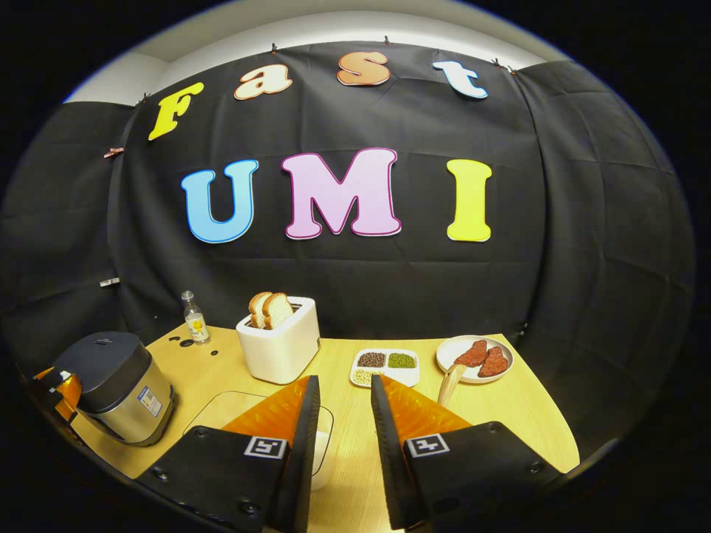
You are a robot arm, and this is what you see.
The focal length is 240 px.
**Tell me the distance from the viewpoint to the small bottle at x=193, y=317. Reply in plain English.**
0.563 m, roughly.

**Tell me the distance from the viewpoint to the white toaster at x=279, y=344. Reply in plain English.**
0.435 m, roughly.

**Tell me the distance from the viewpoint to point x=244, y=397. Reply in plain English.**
0.387 m, roughly.

